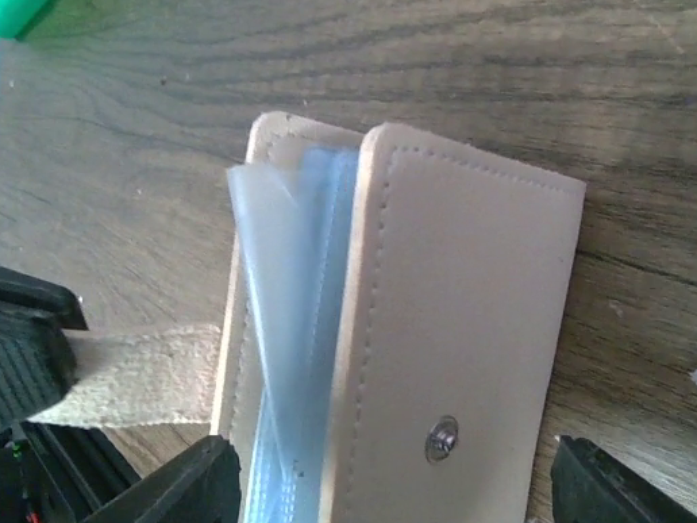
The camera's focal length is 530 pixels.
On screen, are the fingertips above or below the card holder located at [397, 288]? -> Below
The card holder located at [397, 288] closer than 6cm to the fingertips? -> Yes
